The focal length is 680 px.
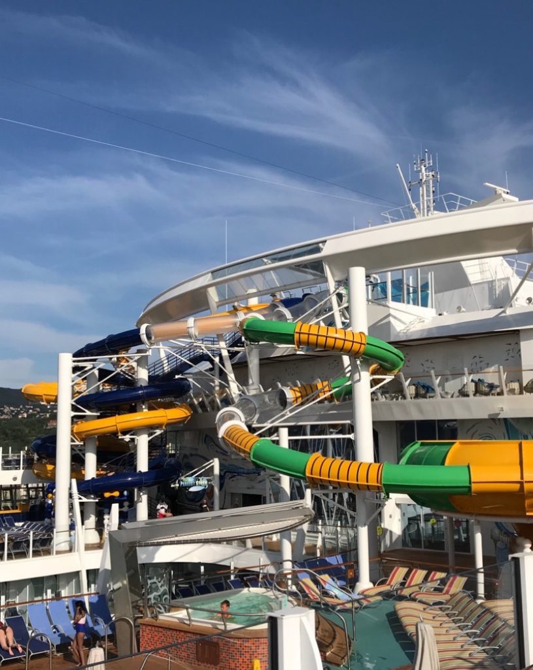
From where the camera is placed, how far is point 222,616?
10836mm

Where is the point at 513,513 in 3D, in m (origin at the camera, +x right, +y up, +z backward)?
(4.26, -3.07, -11.76)

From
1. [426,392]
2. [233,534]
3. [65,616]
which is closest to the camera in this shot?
[233,534]

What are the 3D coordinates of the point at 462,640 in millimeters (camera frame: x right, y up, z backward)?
(2051, -3206, -7148)

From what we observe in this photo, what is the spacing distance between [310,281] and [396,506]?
690 cm

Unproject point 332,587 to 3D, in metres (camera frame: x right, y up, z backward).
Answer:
(1.26, -4.79, -12.95)

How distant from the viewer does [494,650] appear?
277 inches

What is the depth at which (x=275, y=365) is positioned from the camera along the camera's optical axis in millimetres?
25219

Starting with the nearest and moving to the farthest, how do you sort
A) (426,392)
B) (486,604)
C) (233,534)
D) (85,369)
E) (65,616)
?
(486,604)
(233,534)
(65,616)
(426,392)
(85,369)

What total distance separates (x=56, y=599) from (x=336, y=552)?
7.23m

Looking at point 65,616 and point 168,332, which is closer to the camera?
point 65,616

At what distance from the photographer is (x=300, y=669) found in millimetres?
5566

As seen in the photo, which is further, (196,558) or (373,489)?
(196,558)

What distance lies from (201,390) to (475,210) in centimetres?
1431

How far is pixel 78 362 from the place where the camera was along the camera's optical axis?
1025 inches

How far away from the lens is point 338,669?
7117 millimetres

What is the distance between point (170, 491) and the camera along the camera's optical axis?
28.2 metres

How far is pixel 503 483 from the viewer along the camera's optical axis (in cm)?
1152

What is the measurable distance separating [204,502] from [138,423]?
4046 mm

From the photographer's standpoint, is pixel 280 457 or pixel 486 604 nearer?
pixel 486 604

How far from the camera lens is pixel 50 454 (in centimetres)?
2666

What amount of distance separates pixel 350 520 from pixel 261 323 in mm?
7303

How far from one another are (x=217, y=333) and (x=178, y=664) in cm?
1395
